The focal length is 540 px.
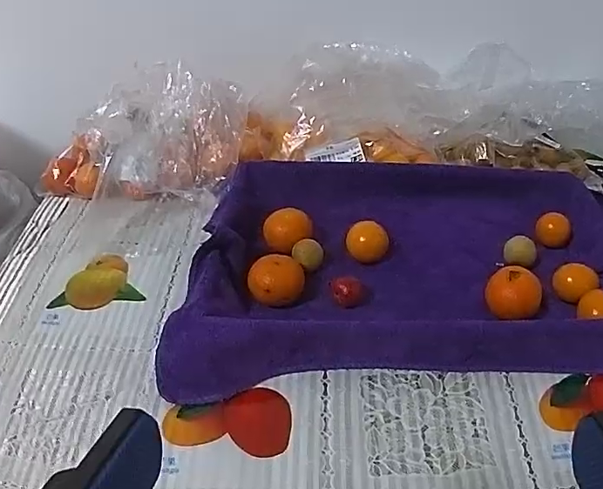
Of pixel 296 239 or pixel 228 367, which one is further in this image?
pixel 296 239

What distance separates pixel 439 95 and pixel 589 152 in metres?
0.196

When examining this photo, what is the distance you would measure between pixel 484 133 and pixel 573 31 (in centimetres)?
17.8

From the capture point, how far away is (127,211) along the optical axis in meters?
0.507

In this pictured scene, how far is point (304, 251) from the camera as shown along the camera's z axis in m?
0.417

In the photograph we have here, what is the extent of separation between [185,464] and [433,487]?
0.147 m

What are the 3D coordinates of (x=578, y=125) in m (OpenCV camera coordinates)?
(0.268, -0.120, 0.468)

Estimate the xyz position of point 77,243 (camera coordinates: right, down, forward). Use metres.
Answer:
(-0.210, -0.003, 0.473)

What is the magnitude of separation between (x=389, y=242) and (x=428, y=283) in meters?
0.047

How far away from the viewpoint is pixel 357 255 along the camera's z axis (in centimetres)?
42.4

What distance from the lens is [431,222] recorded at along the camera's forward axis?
47.5 cm

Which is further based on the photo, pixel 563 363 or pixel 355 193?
pixel 355 193

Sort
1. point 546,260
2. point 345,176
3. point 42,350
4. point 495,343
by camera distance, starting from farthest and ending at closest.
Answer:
point 345,176 > point 546,260 > point 42,350 > point 495,343

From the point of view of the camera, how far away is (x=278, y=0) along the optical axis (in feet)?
1.751

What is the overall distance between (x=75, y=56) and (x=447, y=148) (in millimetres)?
445

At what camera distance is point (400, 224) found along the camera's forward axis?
1.543 feet

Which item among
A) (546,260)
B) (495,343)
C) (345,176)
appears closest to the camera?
(495,343)

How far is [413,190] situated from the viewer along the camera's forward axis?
1.625 ft

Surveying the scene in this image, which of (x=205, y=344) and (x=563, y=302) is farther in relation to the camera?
(x=563, y=302)

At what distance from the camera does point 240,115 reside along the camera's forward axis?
533 millimetres

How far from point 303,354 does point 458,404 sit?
0.348 feet

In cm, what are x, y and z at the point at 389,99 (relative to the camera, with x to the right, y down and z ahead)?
(8.7, -14.9, 53.1)

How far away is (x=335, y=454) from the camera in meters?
0.302
